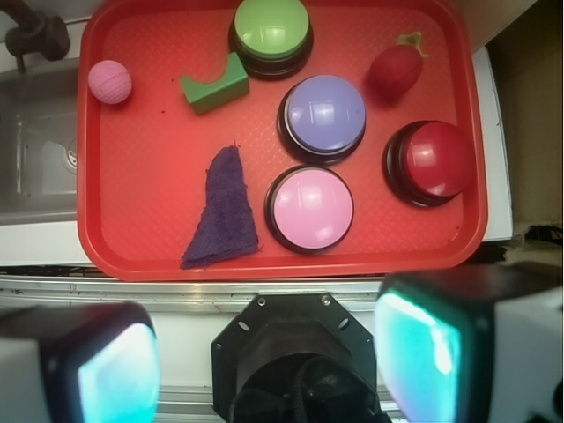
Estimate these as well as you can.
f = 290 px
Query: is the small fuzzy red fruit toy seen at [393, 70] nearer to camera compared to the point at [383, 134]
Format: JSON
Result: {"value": true}
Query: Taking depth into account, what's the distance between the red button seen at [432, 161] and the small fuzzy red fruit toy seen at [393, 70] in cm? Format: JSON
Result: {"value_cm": 9.0}
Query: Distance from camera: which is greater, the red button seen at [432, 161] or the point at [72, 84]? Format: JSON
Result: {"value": "point at [72, 84]"}
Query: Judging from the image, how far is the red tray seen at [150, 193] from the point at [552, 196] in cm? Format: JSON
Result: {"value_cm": 40.5}
